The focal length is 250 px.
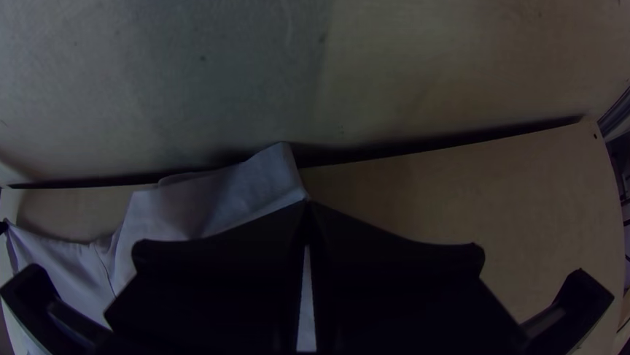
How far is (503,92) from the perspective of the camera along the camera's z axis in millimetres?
123

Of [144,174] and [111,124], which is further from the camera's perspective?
[144,174]

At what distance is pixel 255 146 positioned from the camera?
161 millimetres

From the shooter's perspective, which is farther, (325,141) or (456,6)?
(325,141)

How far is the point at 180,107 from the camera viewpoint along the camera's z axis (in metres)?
0.120

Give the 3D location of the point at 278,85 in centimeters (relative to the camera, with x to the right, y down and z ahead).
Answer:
(-1.8, -4.4, 11.4)

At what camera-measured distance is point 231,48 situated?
3.50 inches

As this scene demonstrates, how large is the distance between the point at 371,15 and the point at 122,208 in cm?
23.5

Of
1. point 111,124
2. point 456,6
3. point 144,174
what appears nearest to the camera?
point 456,6

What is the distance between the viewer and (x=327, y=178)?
0.534 ft

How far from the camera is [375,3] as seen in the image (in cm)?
7.3

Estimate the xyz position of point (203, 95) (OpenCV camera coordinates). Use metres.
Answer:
(-0.058, -0.041, 0.114)

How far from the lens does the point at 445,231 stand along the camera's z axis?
141mm

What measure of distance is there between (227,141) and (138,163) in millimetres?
100

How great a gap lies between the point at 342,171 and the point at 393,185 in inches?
1.36

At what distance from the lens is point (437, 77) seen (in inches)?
4.44

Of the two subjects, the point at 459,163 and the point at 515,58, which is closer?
the point at 515,58

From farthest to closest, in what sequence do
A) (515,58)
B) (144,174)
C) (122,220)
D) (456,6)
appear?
(144,174) → (122,220) → (515,58) → (456,6)

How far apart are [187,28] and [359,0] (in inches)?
2.65

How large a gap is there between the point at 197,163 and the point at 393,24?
169mm

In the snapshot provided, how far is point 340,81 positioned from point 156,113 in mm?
107

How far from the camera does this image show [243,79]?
10.7 cm

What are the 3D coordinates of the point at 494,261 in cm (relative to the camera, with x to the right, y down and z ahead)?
(11.8, 6.0, 12.9)
